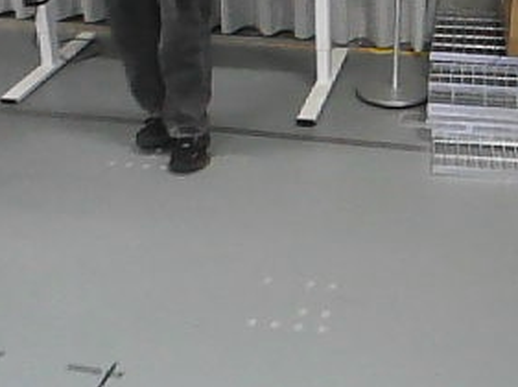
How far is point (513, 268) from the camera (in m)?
2.222
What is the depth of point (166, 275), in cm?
224.4
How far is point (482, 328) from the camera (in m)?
2.009
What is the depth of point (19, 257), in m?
2.383
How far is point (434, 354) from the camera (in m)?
1.975
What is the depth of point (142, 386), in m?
1.885
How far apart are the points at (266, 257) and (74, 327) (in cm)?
49.5
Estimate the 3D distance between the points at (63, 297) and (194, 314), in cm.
32.6
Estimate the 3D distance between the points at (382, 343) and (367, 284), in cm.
21.5
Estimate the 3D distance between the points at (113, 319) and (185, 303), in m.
0.179
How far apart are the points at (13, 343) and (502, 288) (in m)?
1.143
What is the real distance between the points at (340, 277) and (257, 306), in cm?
22.5
